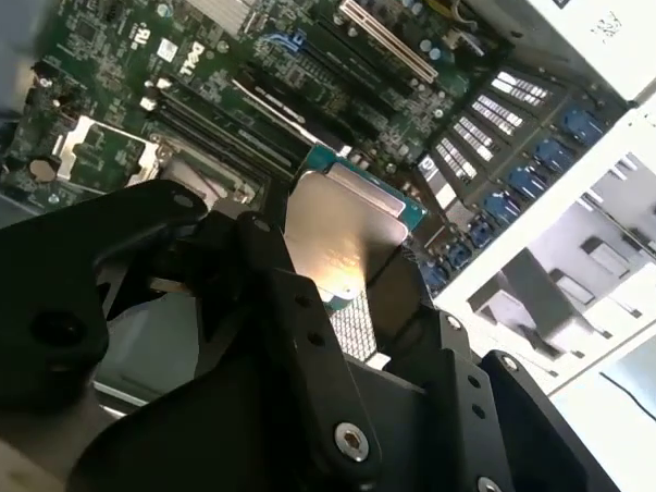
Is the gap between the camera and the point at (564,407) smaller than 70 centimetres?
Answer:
Yes
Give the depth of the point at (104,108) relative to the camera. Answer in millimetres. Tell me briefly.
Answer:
The estimated depth of the point at (104,108) from the camera is 341 millimetres.
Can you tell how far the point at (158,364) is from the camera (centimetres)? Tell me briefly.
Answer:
Relative to the camera, the point at (158,364) sits at a depth of 34.6 centimetres.
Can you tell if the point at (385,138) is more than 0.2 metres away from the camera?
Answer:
Yes
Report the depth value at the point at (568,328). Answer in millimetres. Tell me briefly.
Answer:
The point at (568,328) appears at a camera distance of 310 millimetres.
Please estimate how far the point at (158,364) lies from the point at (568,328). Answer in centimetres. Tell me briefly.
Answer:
The Euclidean distance from the point at (158,364) to the point at (568,328) measures 31.6 centimetres.
